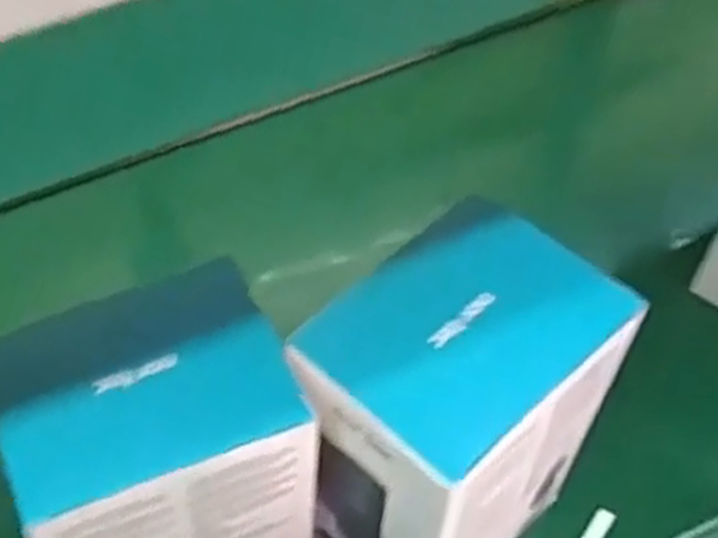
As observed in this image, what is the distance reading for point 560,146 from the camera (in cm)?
133.7

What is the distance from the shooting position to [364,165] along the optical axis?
1.286 m

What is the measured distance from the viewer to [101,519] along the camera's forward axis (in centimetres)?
46.2

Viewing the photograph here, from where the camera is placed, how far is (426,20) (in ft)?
3.848

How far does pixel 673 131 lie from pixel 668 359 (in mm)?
505

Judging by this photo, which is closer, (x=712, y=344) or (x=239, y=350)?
(x=239, y=350)

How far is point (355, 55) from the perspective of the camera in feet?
3.942

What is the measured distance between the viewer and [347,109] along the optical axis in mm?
1241

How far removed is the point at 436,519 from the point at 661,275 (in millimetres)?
531

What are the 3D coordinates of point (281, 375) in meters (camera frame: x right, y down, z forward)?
(-0.040, 0.054, 0.501)

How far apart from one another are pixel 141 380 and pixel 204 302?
54mm

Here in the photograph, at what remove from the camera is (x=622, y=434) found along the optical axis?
995 mm

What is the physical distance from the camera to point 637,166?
4.590 feet

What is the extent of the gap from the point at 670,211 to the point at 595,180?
10.8 centimetres

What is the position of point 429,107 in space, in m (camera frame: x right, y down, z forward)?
(0.083, -0.199, 1.282)

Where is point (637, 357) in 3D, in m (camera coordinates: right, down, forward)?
(0.260, 0.086, 0.985)

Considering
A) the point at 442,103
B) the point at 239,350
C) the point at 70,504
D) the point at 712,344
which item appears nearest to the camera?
the point at 70,504

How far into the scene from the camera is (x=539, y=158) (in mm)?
1335

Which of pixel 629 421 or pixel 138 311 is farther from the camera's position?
pixel 629 421

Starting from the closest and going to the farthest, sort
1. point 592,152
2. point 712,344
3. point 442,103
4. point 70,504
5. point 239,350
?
point 70,504 → point 239,350 → point 712,344 → point 442,103 → point 592,152

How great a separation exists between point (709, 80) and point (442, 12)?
0.399 meters

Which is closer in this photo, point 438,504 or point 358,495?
point 438,504

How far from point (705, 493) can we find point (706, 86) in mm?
603
